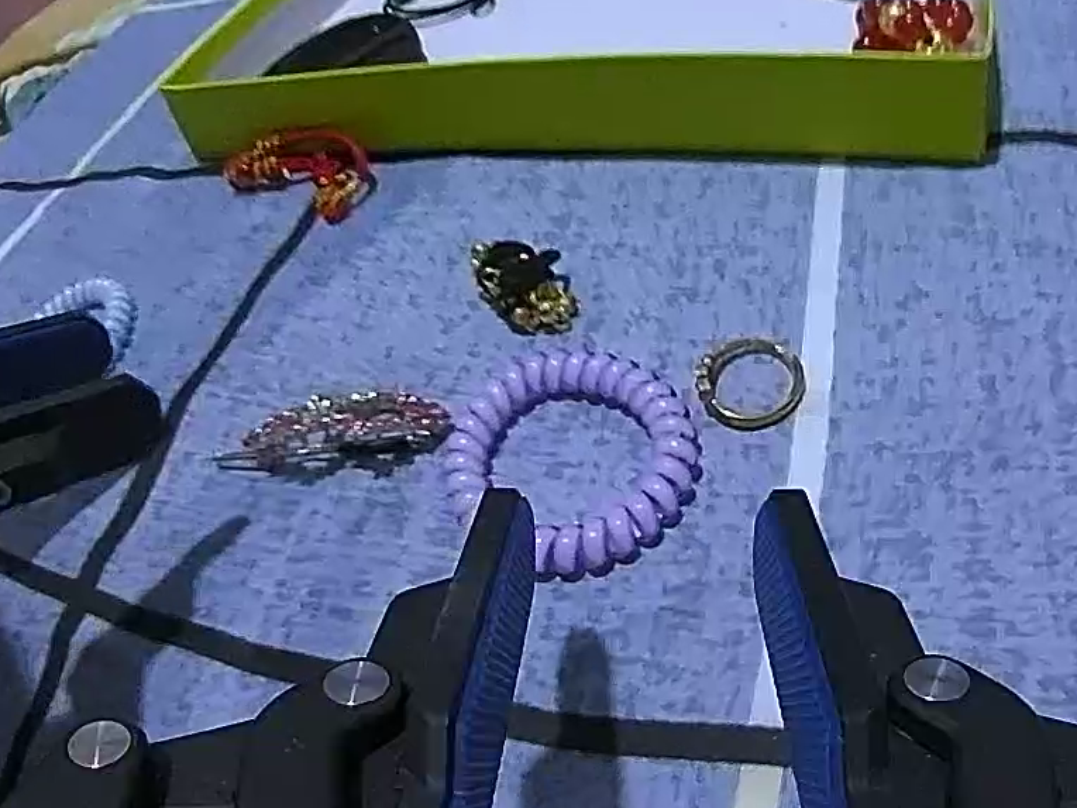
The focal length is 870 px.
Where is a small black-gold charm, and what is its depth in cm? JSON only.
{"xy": [520, 285], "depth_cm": 20.4}
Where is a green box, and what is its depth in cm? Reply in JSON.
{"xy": [881, 106], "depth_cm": 21.2}
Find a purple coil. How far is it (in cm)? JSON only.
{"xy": [639, 513], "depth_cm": 15.8}
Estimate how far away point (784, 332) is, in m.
0.19
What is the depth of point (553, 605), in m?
0.15
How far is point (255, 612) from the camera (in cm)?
16.0
